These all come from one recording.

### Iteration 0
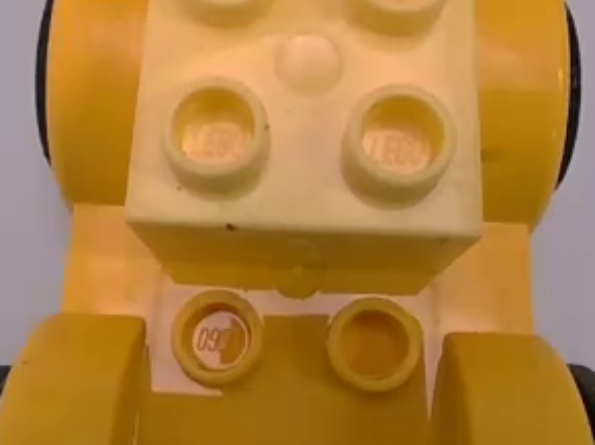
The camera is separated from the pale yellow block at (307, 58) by 7.2 centimetres.
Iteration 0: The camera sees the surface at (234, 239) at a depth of 7.5 centimetres.

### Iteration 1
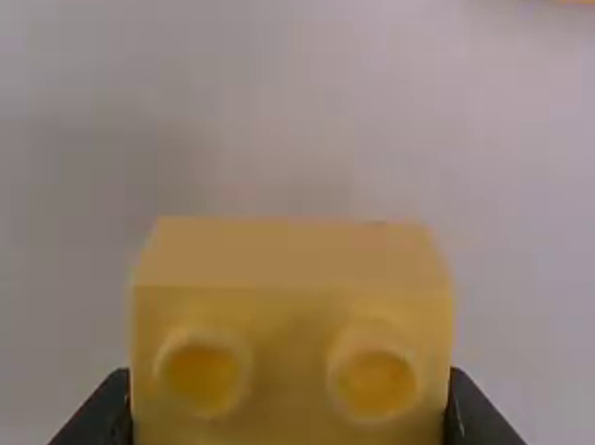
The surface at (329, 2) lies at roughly 11.4 centimetres from the camera.
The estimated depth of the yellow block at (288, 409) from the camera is 8.1 centimetres.
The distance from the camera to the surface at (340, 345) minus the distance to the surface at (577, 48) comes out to -4.0 centimetres.

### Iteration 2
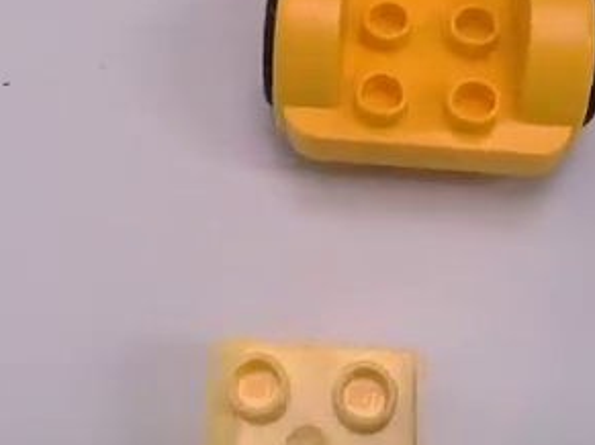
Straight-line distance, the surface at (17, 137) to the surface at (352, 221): 7.3 centimetres.
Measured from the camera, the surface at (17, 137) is 16.7 centimetres away.
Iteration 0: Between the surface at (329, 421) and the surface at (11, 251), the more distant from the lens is the surface at (11, 251).

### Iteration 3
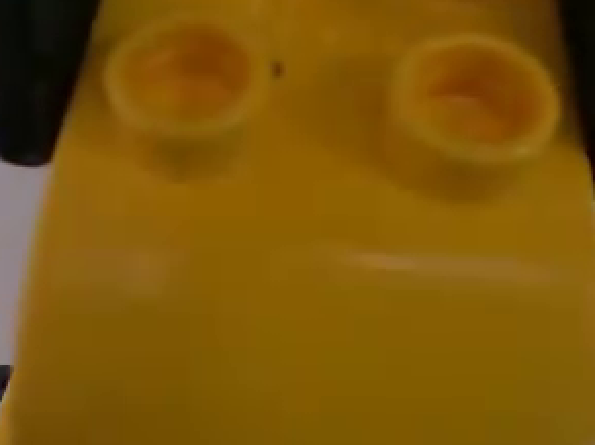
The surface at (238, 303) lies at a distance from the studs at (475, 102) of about 1.9 centimetres.
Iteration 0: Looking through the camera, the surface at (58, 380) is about 7.7 centimetres away.
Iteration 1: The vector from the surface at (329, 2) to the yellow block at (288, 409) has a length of 6.0 centimetres.
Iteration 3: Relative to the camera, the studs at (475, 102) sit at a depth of 5.0 centimetres.
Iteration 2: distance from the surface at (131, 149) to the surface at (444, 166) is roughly 6.4 centimetres
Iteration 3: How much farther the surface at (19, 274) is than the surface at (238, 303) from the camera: 6.3 centimetres.
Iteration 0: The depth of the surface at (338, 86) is 7.3 centimetres.
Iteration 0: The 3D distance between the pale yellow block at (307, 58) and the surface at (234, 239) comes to 1.8 centimetres.
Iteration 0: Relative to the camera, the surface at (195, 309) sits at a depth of 8.6 centimetres.
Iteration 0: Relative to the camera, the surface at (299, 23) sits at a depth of 7.4 centimetres.
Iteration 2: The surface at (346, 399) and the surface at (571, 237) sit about 5.8 centimetres from each other.
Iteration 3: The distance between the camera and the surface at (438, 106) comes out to 5.0 centimetres.
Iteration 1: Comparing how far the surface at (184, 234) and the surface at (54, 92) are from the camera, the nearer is the surface at (184, 234).
